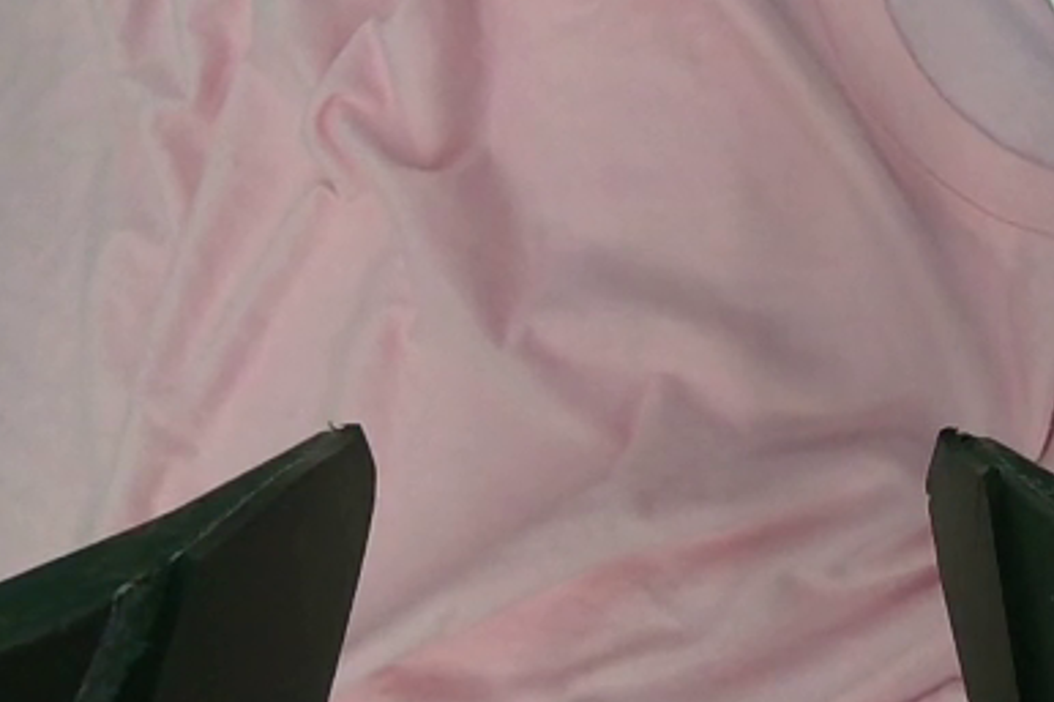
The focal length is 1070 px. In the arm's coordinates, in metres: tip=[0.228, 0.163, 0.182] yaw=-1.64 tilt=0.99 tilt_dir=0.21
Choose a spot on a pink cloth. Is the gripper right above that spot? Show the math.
Pink cloth: at (561, 86)
Where the gripper would land: (890, 433)
Offset right in the image ≈ -0.103 m
Offset up in the image ≈ 0.109 m
Image right, in the arm's axes = (cos(yaw), sin(yaw)) = (cos(-1.64), sin(-1.64)) = (-0.069, -0.998)
Image up, in the arm's axes = (-sin(yaw), cos(yaw)) = (0.998, -0.069)
Move = offset right · image right + offset up · image up = -0.103 · (-0.069, -0.998) + 0.109 · (0.998, -0.069) = (0.116, 0.095) m
Target = tip + move = (0.228, 0.163) + (0.116, 0.095) = (0.344, 0.258) m
Distance to move = √(0.116² + 0.095²) = 0.150 m
Lined up (within 0.02 m)? 0.150 ≥ 0.02, so no
